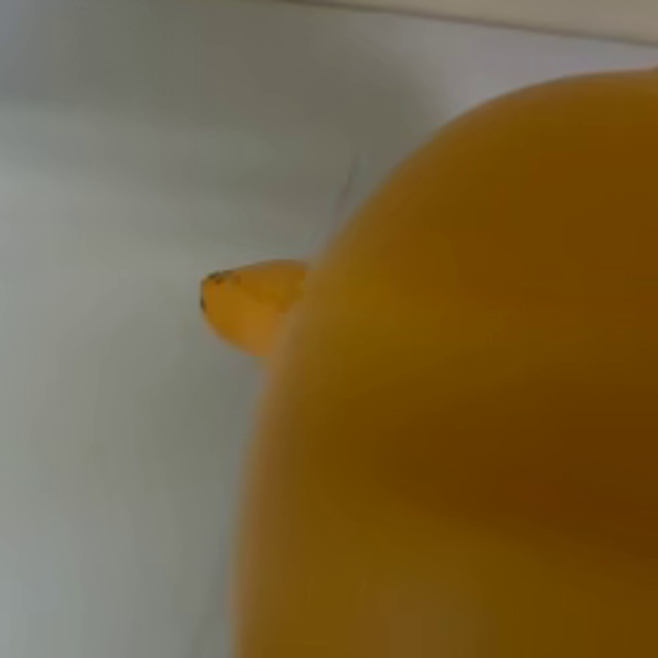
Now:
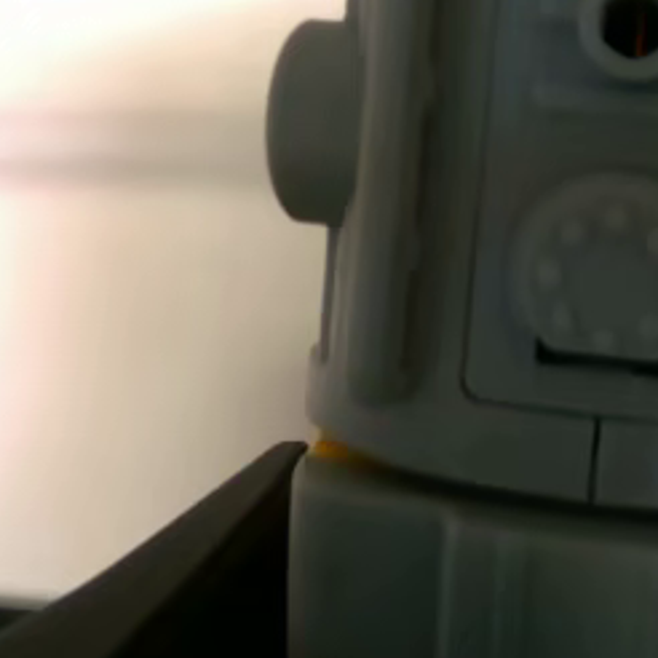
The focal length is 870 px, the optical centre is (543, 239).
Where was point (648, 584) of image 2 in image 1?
moved
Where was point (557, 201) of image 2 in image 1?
out of view
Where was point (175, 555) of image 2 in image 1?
out of view
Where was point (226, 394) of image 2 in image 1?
out of view
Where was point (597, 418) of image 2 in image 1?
moved
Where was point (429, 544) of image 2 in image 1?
moved
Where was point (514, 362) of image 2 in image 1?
out of view
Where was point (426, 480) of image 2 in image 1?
moved
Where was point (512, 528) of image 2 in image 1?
moved
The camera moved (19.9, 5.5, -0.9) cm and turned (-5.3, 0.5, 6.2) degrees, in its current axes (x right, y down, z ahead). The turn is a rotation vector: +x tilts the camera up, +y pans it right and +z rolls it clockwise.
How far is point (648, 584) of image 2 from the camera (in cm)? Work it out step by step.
Match in image 1: it moved, so can't triangulate
Depth ~ 6.6 cm
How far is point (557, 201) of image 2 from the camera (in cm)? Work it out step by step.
Match in image 1: out of view, so can't triangulate
Depth ~ 6.5 cm
